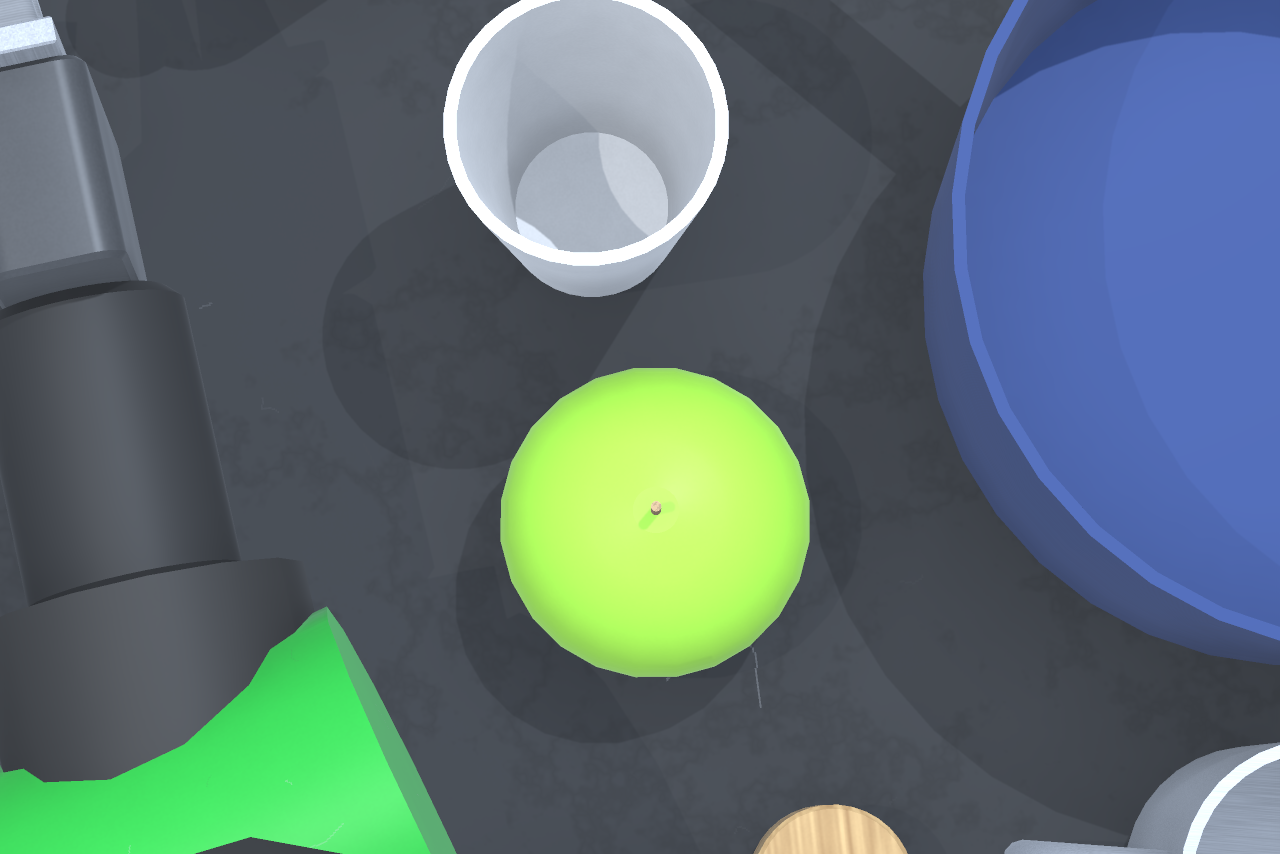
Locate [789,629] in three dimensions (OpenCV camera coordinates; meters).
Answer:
(0.039, 0.053, 0.894)

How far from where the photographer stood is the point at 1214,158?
904 mm

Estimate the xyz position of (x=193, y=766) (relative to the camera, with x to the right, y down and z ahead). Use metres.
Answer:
(-0.093, 0.070, 0.711)

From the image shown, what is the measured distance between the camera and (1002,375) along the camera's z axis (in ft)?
2.944

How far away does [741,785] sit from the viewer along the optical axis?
889 mm

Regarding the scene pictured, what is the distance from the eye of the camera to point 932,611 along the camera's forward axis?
89.4 cm

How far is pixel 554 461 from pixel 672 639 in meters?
0.052

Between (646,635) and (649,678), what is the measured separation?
61 millimetres

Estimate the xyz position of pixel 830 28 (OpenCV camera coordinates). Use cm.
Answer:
(5.1, -10.6, 91.2)

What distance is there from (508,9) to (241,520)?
17.4 cm

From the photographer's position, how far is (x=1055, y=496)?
782 millimetres

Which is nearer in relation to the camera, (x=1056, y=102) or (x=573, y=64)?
(x=573, y=64)

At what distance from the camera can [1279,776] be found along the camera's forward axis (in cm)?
88.6

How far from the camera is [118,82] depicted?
35.82 inches

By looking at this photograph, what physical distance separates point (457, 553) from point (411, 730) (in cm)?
4.8

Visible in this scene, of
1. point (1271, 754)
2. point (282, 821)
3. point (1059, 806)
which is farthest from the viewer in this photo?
point (1059, 806)

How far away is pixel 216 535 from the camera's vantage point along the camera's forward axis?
74.7 cm

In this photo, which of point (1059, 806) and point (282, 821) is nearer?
point (282, 821)

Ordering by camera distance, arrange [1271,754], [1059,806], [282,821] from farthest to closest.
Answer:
[1059,806] > [1271,754] > [282,821]

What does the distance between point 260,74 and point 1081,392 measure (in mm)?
233

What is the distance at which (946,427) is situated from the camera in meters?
0.900

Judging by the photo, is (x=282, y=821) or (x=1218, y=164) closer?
(x=282, y=821)

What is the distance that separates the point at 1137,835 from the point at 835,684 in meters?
0.086
